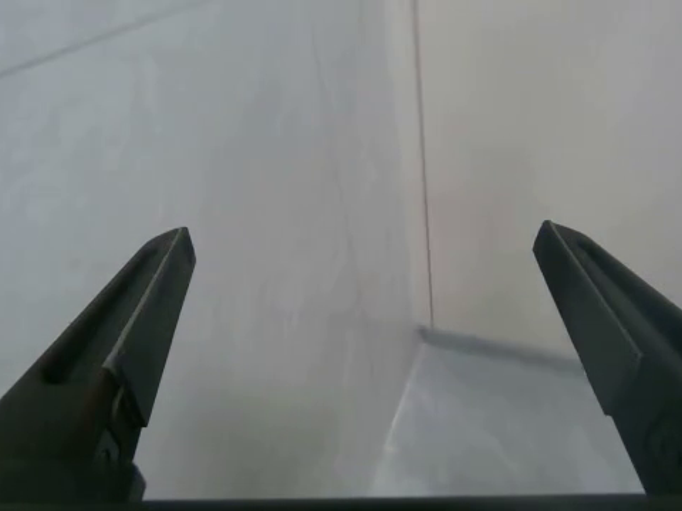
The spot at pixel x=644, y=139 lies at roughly 51.6 centimeters from the camera.
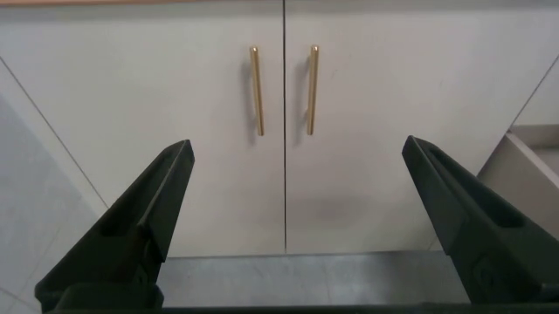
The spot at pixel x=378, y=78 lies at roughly 37.6 centimeters from the camera.
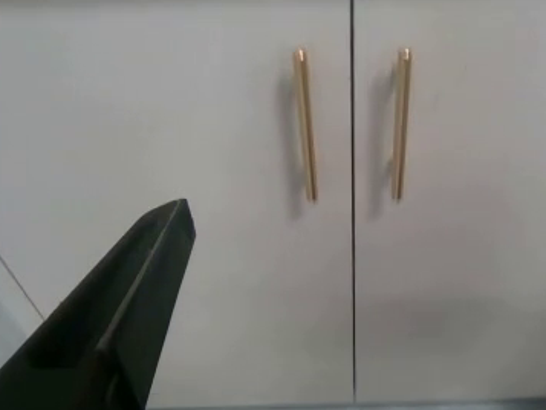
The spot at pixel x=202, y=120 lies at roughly 40.8 centimeters from the camera.
